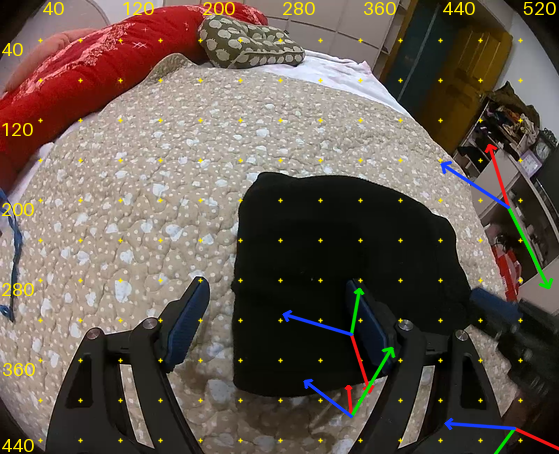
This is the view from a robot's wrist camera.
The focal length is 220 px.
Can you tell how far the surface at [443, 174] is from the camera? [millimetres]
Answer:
341
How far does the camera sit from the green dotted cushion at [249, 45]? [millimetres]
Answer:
443
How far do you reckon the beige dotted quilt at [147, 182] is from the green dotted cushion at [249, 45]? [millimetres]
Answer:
540
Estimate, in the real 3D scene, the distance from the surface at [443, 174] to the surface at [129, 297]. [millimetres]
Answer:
533
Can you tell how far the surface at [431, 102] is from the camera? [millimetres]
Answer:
2045
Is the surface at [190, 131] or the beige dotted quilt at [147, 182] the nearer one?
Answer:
beige dotted quilt at [147, 182]
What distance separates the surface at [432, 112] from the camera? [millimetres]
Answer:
2046
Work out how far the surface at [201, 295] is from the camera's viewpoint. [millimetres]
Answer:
105
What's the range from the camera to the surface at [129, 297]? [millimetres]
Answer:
127
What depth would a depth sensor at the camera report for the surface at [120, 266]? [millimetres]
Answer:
138
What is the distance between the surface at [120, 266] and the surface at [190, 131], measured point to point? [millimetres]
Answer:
202
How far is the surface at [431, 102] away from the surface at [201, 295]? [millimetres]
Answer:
3457
